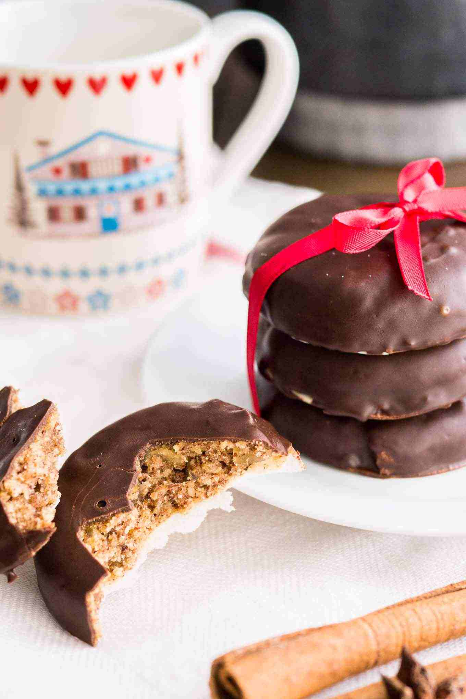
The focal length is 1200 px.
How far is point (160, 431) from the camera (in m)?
0.30
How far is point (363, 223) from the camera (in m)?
0.31
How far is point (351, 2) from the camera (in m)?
0.47
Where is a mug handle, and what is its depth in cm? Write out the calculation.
Pixel: (267, 95)
Opposite edges: (226, 196), (261, 12)
Span in the image = sqrt((261 - 226)^2 + (196 - 12)^2) = 187 px
Real span ≈ 6.4 cm
Distance from the camera = focal length * real span / span in the image = 1200 * 6.4 / 187 = 41.1 cm
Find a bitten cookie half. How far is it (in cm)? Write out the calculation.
Pixel: (146, 496)
Opposite edges: (39, 586), (246, 410)
Span in the image = sqrt((246 - 39)^2 + (586 - 410)^2) = 272 px
Real span ≈ 6.7 cm
Distance from the camera = focal length * real span / span in the image = 1200 * 6.7 / 272 = 29.6 cm
